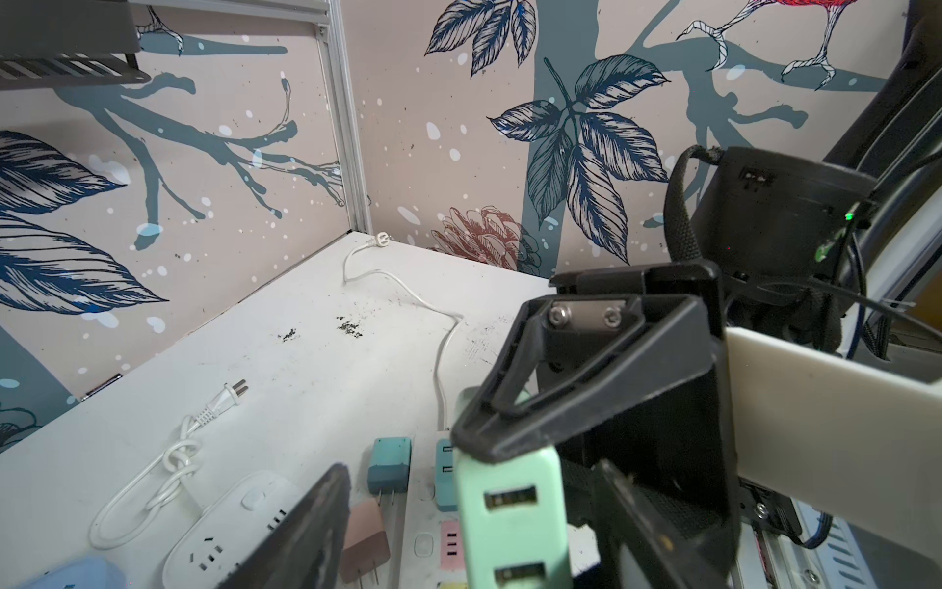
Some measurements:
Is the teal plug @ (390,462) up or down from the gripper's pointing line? For pointing at the teal plug @ (390,462), the required vertical shift in the end effector's frame is down.
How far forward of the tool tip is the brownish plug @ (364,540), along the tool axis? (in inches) Still 4.1in.
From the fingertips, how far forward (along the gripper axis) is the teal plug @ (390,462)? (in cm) Roughly 16.9cm.
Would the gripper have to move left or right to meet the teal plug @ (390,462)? Pretty sure it's left.
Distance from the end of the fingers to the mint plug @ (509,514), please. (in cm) That's about 2.1cm.
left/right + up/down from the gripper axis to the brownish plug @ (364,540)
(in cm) The gripper should go 8.8cm to the left and 22.3cm down.
